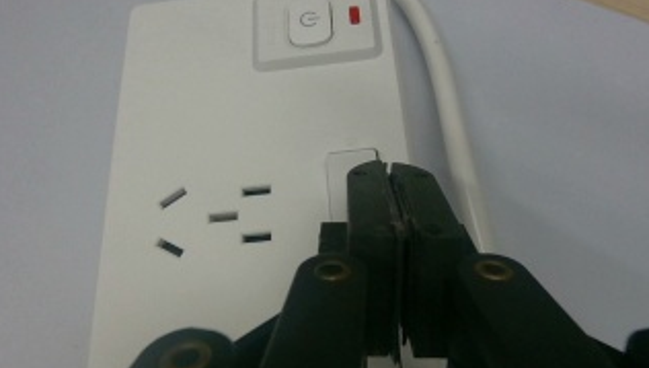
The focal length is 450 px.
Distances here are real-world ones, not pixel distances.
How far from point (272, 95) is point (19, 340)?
0.357 ft

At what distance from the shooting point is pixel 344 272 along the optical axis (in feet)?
0.231

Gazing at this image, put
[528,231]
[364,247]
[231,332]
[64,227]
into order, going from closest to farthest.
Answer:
[364,247], [231,332], [528,231], [64,227]

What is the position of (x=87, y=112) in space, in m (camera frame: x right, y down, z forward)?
(-0.087, -0.027, 0.168)

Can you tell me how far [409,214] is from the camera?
0.078 m

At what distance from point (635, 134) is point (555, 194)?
0.110 feet

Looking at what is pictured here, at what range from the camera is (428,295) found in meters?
0.073

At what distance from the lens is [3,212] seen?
0.159 m

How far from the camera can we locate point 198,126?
0.428 ft

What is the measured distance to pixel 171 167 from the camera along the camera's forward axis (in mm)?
128

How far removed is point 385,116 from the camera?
123 mm

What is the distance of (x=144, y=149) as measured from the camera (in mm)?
131

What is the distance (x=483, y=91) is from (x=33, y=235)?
6.26 inches

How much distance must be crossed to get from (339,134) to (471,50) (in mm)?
66

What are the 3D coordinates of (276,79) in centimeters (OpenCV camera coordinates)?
(-1.4, -3.1, 13.2)

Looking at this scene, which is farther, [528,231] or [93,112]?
[93,112]

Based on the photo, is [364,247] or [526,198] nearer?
[364,247]

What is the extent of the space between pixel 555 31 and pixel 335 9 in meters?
0.080

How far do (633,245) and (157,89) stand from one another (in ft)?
0.485

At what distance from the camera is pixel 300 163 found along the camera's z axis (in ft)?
0.400

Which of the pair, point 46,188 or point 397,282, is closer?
point 397,282

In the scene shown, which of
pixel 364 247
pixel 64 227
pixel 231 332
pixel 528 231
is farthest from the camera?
pixel 64 227

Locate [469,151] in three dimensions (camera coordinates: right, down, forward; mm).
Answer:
(43, -10, 131)
